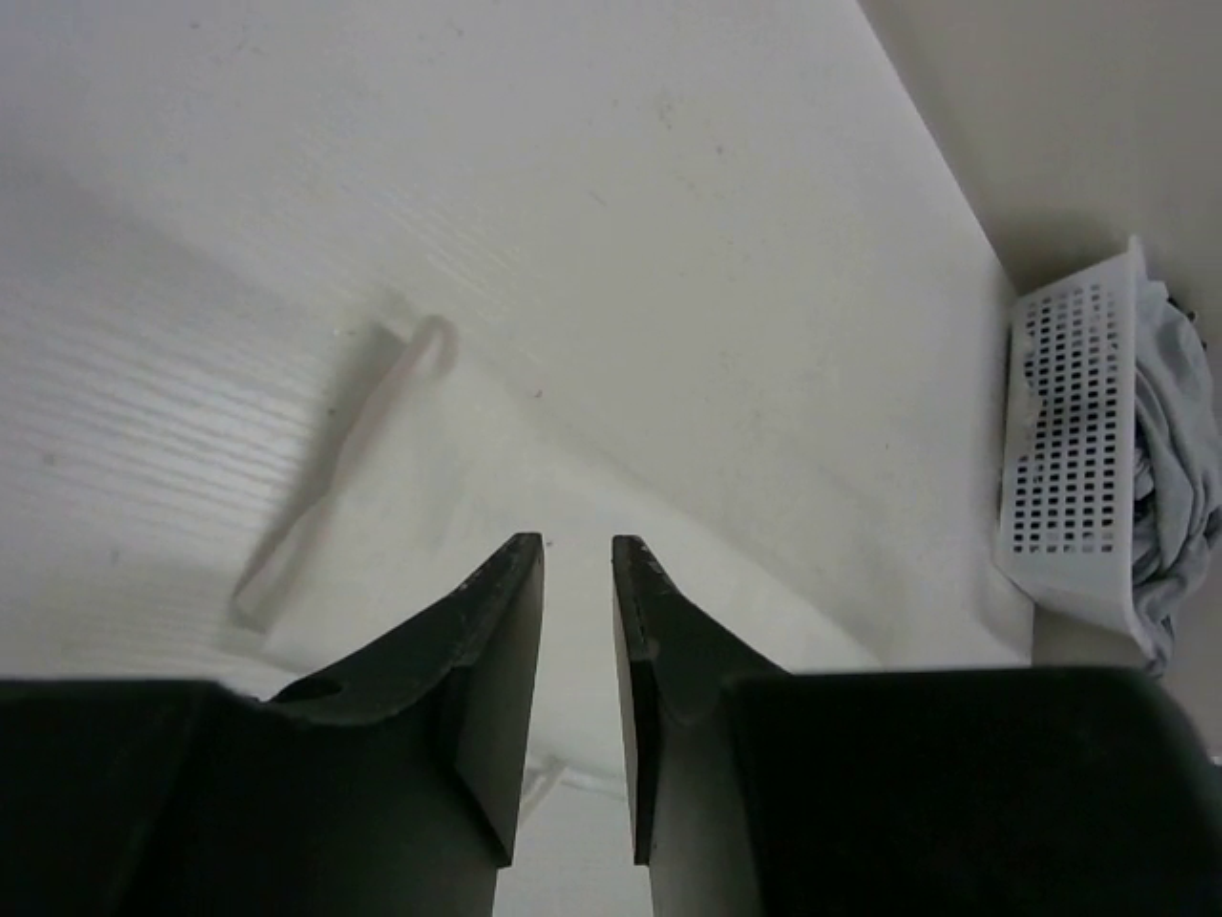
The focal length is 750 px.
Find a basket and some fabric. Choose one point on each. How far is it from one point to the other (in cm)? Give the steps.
Basket: at (1066, 482), depth ≈ 62.1 cm
Fabric: at (1177, 472), depth ≈ 65.2 cm
Offset in the image plane ≈ 11.9 cm
Depth offset = 65.2 - 62.1 = 3.1 cm
Total distance = √(offset in the image plane² + depth offset²) = √(11.9² + 3.1²) = 12.3 cm
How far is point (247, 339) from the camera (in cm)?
19.3
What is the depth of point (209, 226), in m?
0.186
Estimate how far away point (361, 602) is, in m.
0.214
